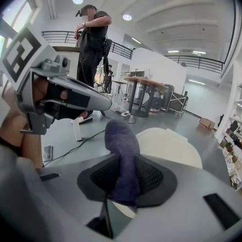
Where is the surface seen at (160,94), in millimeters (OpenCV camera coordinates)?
(1168, -782, 1856)

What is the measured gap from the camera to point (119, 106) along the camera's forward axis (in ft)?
6.78

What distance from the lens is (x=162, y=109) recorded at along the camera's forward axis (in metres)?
2.42

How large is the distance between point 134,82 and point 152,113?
104.9 centimetres

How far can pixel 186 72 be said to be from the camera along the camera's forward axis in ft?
6.13

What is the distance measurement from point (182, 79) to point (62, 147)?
4.01 meters

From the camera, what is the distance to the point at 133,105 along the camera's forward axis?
245.2cm

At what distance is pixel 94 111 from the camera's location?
1.41m

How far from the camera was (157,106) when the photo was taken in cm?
203.9

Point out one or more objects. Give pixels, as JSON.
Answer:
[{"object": "bystander", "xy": [90, 40]}]

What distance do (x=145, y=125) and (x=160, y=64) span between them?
3588 mm

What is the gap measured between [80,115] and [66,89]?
8.1 cm

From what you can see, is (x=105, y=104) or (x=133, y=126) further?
(x=133, y=126)

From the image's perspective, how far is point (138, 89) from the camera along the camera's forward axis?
94.63 inches

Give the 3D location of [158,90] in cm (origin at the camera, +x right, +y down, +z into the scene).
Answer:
(106.0, -86.6, 179.2)

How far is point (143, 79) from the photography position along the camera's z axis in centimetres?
101.7

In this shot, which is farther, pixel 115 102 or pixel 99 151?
pixel 115 102

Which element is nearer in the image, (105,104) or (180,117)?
(105,104)
